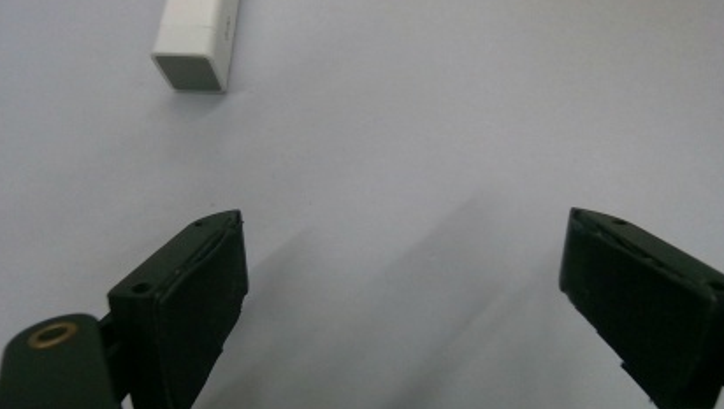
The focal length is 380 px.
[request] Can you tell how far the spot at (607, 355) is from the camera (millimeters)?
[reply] 112 mm.
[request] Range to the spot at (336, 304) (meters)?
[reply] 0.113 m.
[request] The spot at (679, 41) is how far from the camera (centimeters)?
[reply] 16.3 cm.
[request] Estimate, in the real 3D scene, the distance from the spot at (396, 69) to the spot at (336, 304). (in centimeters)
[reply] 9.2 cm.
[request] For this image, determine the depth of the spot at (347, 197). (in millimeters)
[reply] 127 mm.
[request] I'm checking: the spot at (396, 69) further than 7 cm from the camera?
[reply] Yes.
